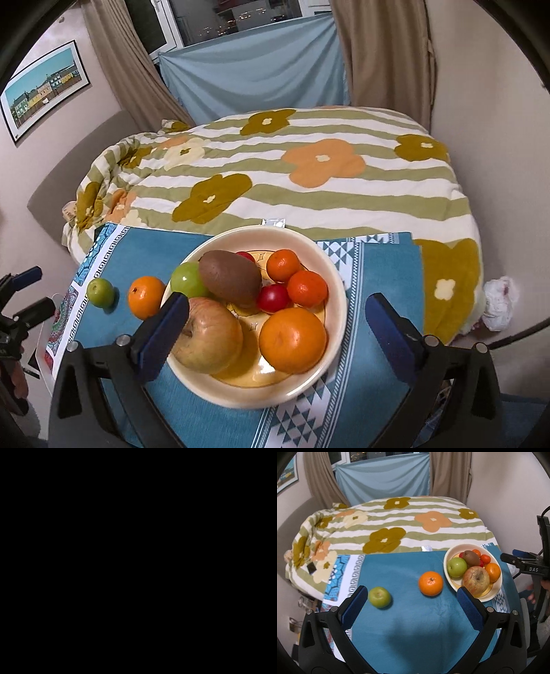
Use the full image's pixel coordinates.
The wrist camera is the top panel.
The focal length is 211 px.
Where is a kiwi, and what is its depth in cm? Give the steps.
Pixel: (231, 277)
Endpoints: (198, 262), (260, 290)
Apparent size = √((260 − 198)² + (290 − 262)²) = 68 px
Real size ≈ 6.4 cm
Depth = focal length × real size / apparent size = 211 × 6.4 / 68 = 19.9 cm
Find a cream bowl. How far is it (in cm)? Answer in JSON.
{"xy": [337, 275], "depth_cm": 19.0}
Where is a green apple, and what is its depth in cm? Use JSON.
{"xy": [186, 279], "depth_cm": 20.0}
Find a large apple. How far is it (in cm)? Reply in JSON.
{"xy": [206, 340], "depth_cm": 14.5}
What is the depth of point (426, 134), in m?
0.665
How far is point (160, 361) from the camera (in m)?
0.068
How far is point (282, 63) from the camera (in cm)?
100.2
